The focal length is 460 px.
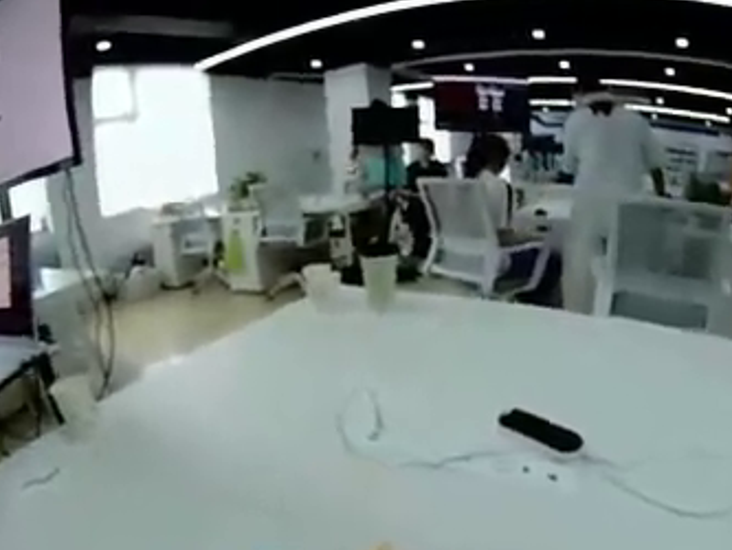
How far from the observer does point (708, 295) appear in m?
1.388

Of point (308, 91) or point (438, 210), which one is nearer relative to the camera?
point (438, 210)

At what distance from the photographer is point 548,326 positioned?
2.868ft

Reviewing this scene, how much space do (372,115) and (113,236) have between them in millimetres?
2907

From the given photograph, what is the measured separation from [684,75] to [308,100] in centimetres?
522.3

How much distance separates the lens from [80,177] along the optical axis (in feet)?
13.508

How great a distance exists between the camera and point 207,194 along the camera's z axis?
534.2 centimetres

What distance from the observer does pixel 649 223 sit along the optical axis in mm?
1437

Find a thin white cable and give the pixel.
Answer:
(438, 463)

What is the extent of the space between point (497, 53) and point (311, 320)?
18.323 feet

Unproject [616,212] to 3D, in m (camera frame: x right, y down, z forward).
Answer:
(0.871, -0.253, 1.472)

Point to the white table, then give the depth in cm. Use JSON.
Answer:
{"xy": [256, 476], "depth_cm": 49.4}

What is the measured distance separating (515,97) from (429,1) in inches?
68.64

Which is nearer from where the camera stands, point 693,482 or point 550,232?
point 693,482

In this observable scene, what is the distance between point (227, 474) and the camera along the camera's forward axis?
1.641 ft

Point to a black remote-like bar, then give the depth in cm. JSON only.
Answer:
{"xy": [544, 430], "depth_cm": 51.5}

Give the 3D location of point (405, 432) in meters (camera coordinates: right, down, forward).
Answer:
(0.049, 0.198, 0.562)

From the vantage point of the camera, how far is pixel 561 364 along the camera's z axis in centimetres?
71.3

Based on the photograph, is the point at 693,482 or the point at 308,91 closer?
the point at 693,482

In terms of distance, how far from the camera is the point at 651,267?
149.4 cm
